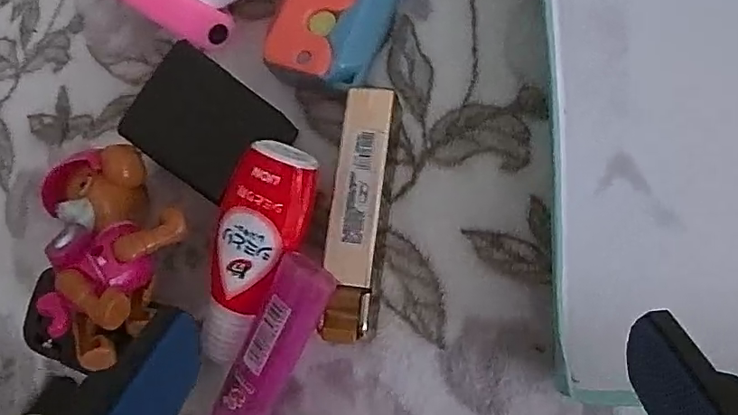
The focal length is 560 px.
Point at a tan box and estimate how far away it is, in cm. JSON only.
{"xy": [371, 109], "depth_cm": 17.6}
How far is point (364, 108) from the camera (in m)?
0.176
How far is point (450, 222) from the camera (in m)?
0.182
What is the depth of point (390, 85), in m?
0.199
